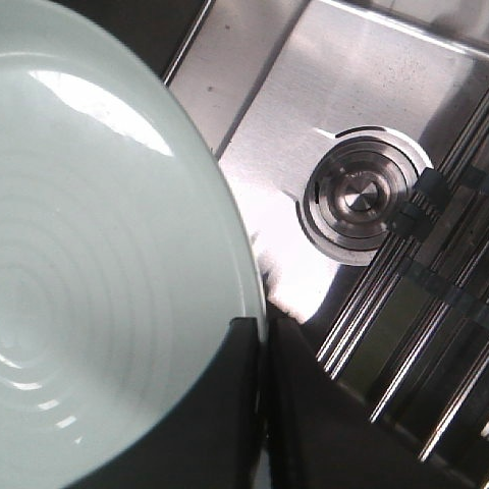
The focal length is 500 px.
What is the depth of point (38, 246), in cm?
17.0
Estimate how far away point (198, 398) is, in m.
0.081
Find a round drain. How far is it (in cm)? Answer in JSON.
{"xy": [366, 175], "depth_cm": 49.7}
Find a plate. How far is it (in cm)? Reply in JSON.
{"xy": [97, 264], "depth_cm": 16.4}
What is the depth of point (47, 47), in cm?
15.4
